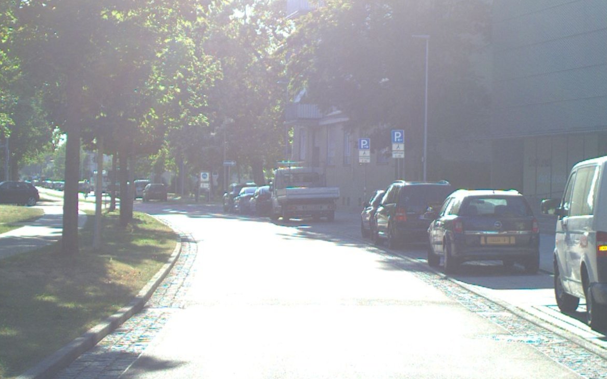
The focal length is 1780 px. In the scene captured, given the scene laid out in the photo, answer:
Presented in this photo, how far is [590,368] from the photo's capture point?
15.3m

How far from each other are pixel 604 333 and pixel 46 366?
7.20 m

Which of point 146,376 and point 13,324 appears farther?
point 13,324

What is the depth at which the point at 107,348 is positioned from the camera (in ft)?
54.9

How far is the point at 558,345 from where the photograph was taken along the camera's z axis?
17828 mm

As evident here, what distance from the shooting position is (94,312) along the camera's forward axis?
19.9m

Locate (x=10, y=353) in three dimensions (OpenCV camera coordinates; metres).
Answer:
(-2.40, 1.34, 14.70)

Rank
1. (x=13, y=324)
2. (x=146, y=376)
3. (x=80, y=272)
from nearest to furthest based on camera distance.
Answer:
(x=146, y=376), (x=13, y=324), (x=80, y=272)

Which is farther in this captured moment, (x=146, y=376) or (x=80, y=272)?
(x=80, y=272)

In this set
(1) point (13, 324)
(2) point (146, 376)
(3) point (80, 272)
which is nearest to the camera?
(2) point (146, 376)

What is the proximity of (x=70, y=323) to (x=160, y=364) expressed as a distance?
11.1 feet

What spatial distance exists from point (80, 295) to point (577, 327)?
6377mm

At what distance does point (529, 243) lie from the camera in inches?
1234

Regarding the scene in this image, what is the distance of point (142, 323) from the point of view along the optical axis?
19.8 metres

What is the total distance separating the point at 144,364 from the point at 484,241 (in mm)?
17084

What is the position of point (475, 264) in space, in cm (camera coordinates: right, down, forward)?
(322, 141, 3347)

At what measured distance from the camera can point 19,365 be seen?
13.8m

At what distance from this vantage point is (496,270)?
31643 mm

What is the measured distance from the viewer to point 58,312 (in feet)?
64.4

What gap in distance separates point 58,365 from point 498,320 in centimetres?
797

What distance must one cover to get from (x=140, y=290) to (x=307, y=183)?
45.8 metres

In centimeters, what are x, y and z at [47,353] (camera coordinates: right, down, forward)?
(-212, 135, 1480)
